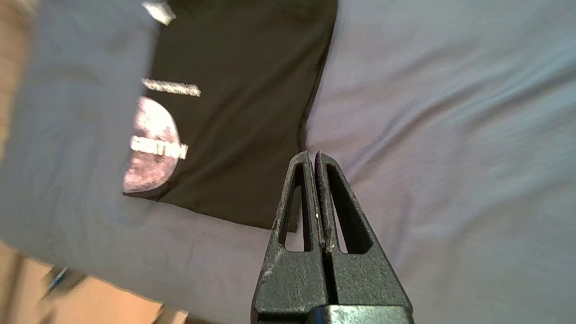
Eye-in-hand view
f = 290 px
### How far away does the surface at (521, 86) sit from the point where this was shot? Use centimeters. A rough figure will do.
approximately 27 centimeters

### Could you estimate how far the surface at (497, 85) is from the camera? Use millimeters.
approximately 280 millimeters

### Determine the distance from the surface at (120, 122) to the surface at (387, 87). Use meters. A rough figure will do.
approximately 0.38 meters

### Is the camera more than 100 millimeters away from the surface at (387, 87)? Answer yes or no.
yes

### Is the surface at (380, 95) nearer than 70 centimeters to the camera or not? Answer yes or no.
yes

